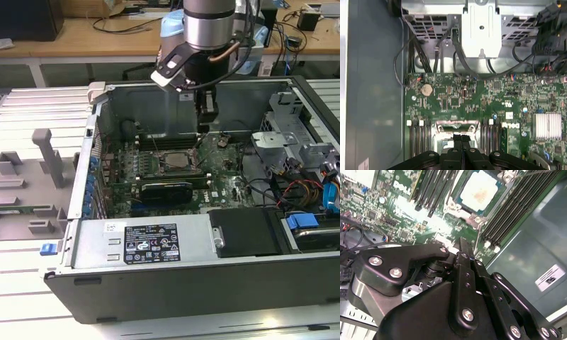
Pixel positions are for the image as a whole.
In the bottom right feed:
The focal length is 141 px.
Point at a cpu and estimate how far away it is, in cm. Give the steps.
Pixel: (480, 190)
Endpoints: (466, 183), (492, 199)
Size in pixels = sqrt((492 - 466)^2 + (199 - 183)^2) = 31 px
Physical size ≈ 4.3 cm
Distance = focal length * physical size / size in pixels = 141 * 4.3 / 31 = 19.6 cm
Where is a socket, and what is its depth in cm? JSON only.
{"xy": [458, 211], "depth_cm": 21.8}
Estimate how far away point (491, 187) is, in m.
0.197
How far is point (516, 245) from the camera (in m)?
0.226
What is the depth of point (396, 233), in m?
0.247
